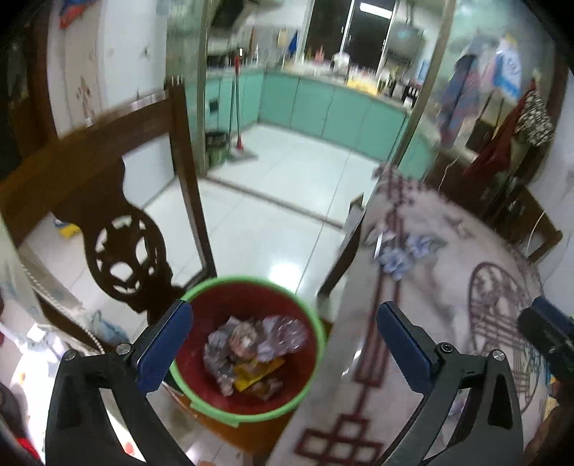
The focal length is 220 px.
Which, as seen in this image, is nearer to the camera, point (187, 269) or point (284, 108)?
point (187, 269)

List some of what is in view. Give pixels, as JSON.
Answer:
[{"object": "clear plastic bottle", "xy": [283, 333]}]

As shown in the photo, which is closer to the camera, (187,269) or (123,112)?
(123,112)

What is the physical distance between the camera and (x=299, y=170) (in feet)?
6.254

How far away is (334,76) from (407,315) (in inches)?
112.35

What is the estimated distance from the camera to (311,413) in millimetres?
189

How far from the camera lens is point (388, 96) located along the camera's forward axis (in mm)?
2006

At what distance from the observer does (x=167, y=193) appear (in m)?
1.466

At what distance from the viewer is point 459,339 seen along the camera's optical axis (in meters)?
0.253

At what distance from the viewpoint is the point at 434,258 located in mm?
370

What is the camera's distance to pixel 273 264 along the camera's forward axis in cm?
120.8

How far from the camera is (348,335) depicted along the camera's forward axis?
0.851 ft

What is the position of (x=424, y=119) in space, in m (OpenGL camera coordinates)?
(0.700, 0.569, -0.808)

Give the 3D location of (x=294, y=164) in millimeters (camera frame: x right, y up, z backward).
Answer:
(106, 655, -1966)

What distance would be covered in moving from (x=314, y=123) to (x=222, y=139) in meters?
1.257

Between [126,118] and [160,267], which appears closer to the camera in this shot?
[126,118]

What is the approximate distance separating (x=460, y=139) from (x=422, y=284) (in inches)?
37.93

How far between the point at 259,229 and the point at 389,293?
1.113 meters
